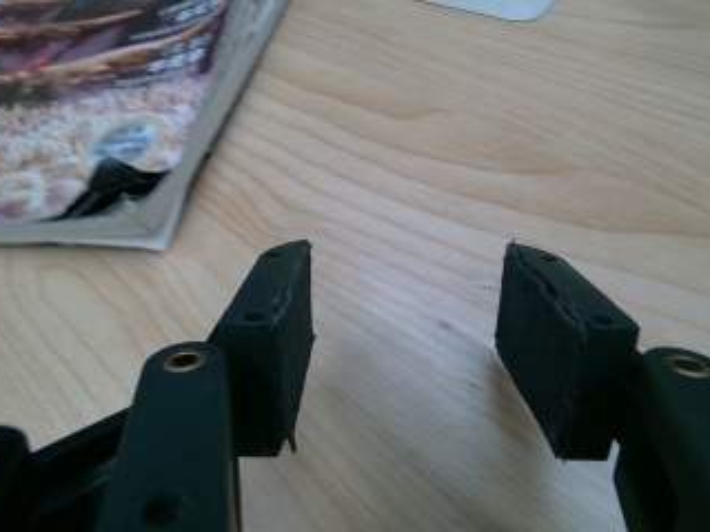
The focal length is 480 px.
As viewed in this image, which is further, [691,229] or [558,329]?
[691,229]

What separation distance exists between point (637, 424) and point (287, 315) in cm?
5.4

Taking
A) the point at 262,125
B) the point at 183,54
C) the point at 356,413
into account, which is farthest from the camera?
the point at 183,54

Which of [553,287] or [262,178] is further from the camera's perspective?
[262,178]

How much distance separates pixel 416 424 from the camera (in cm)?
10.5

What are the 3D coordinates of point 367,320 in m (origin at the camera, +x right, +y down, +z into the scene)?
(0.003, 0.014, 0.123)

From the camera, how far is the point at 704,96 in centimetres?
15.7

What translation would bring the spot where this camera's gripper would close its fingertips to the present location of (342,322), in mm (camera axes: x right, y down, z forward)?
(-15, 8, 11)

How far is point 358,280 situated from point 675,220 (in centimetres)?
8.8

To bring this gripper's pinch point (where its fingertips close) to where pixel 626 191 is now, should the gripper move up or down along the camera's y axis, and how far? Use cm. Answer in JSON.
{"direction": "up", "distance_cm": 2.8}

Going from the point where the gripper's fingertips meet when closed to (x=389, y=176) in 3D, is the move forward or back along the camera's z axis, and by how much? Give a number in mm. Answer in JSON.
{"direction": "forward", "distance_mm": 40}

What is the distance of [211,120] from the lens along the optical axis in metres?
0.18

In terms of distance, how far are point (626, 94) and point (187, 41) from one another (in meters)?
0.18

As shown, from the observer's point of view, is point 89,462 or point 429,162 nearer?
point 89,462

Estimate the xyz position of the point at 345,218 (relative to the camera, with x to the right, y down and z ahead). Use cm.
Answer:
(-0.3, -1.4, 14.4)

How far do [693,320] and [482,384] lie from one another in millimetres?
53

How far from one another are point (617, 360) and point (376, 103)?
13.4 cm

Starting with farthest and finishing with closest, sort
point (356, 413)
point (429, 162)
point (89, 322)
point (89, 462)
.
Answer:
point (429, 162) > point (89, 322) > point (356, 413) > point (89, 462)

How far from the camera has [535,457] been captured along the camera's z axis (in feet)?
0.32

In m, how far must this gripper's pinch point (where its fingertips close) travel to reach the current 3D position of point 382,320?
0.01

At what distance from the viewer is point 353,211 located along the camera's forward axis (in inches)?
5.72

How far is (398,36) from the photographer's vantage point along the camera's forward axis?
0.20m

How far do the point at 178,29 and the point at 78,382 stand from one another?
16.5cm

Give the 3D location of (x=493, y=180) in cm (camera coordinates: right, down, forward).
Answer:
(4.2, -2.6, 14.6)

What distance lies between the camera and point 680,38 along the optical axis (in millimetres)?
177

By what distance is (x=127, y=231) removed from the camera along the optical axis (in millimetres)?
149

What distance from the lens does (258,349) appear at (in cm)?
7.2
